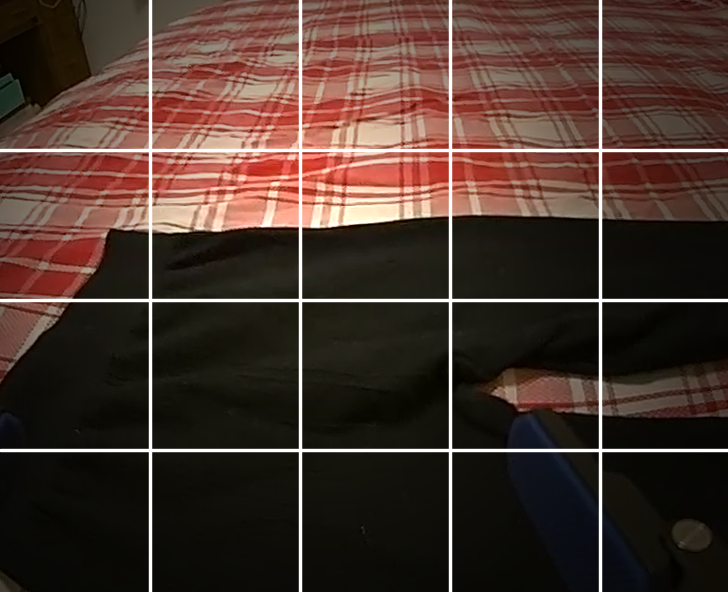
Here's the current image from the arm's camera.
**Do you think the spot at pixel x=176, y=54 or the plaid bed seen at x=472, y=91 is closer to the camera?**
the plaid bed seen at x=472, y=91

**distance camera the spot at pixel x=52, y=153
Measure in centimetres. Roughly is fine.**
57 cm

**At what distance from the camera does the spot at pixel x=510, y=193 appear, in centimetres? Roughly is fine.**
47 cm

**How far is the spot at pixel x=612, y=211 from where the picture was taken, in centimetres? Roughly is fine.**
44 cm

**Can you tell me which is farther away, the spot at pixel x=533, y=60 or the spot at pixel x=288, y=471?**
the spot at pixel x=533, y=60

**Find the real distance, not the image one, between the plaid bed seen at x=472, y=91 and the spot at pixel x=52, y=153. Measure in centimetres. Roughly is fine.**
50 cm

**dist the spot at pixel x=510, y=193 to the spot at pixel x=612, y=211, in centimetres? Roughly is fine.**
9 cm

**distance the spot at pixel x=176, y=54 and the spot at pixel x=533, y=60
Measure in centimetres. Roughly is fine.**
62 cm

